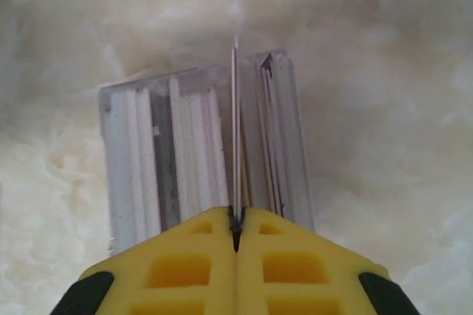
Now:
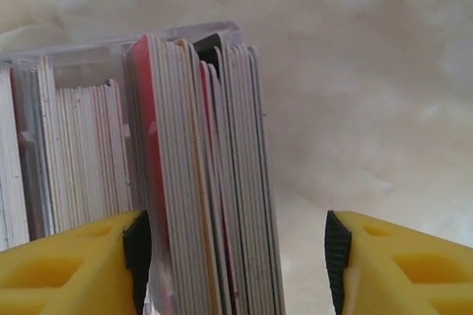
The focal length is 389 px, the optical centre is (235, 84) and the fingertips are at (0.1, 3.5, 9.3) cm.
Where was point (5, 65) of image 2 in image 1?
[144, 85]
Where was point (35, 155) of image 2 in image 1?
[161, 142]
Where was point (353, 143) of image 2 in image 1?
[387, 146]
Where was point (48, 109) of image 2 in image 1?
[175, 106]
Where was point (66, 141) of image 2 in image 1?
[184, 125]
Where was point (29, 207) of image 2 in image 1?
[158, 173]
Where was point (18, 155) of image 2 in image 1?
[152, 140]
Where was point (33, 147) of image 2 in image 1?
[159, 137]
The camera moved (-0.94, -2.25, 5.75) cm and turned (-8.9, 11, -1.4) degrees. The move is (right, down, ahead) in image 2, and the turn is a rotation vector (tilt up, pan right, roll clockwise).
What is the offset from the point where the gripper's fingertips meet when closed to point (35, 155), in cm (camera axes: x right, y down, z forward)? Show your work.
Same point in image 1: (161, 142)
Lens distortion: small
With the camera's turn undone = (161, 142) rotated by (8.9, -11, 1.4) degrees = (80, 80)
Parallax in y = 80 − 155 = -75 px
Pixels from centre = 80 − 84 = -4 px
Depth = (focal length × move down − pixels from centre × move ahead) / parallax = (389 × (-2.25) − (-4) × 5.75) / (-75) = (-875.25 − (-23)) / (-75) = -852.25 / (-75) = 11.4 cm
Right of the camera = (x − centre x) × depth / focal length = (35 − 235) × 11.4 / 389 = -5.9 cm
Down from the camera = (y − centre y) × depth / focal length = (155 − 84) × 11.4 / 389 = 2.1 cm
From the fingertips = (right, down, depth) − fingertips = (-5.9, 2.1, 11.4) − (0.1, 3.5, 9.3) = (-6.0, -1.4, 2.1) cm
Between the fingers? no
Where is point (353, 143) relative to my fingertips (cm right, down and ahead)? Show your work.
Same point in image 1: (387, 146)
Lens distortion: small
With the camera's turn undone = (387, 146) rotated by (8.9, -11, 1.4) degrees = (304, 86)
Parallax in y = 86 − 143 = -57 px
Pixels from centre = 86 − 84 = 2 px
Depth = (focal length × move down − pixels from centre × move ahead) / parallax = (389 × (-2.25) − 2 × 5.75) / (-57) = (-875.25 − 11.5) / (-57) = -886.75 / (-57) = 15.6 cm
Right of the camera = (x − centre x) × depth / focal length = (353 − 235) × 15.6 / 389 = 4.7 cm
Down from the camera = (y − centre y) × depth / focal length = (143 − 84) × 15.6 / 389 = 2.4 cm
From the fingertips = (right, down, depth) − fingertips = (4.7, 2.4, 15.6) − (0.1, 3.5, 9.3) = (4.6, -1.1, 6.3) cm
Between the fingers? no
